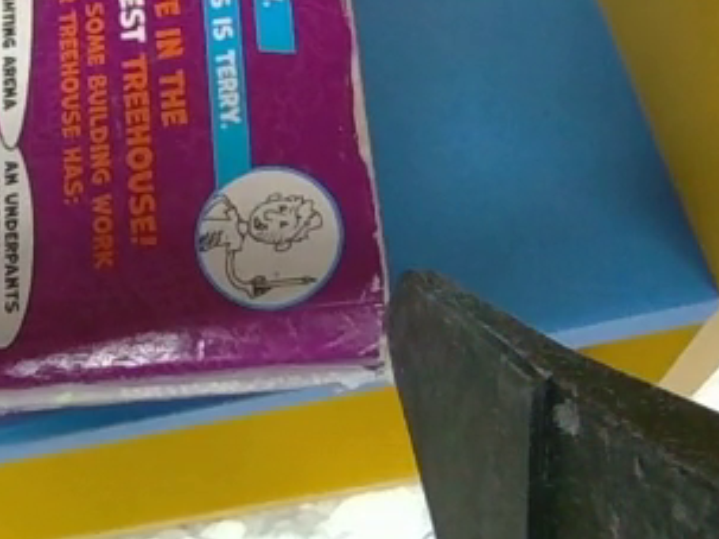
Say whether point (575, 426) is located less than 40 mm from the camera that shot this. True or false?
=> false
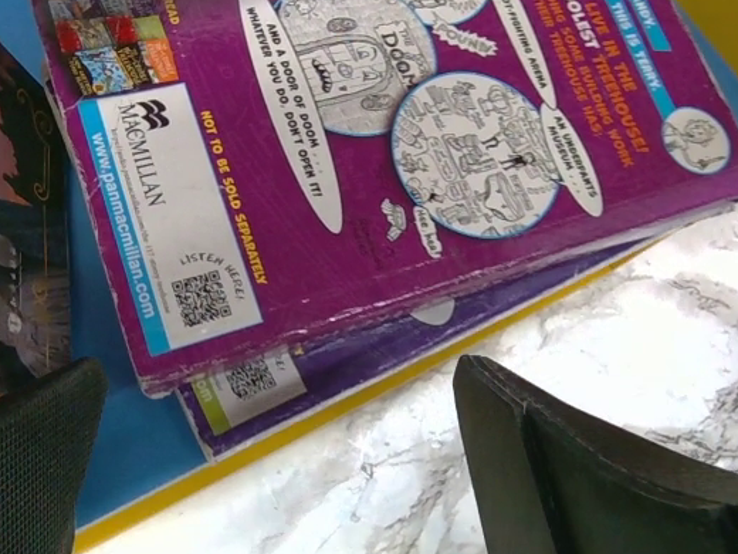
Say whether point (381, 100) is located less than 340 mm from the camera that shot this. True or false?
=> true
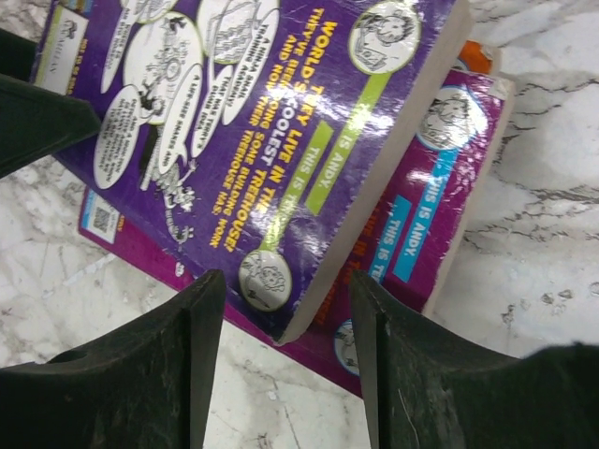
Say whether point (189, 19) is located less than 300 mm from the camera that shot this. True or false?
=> true
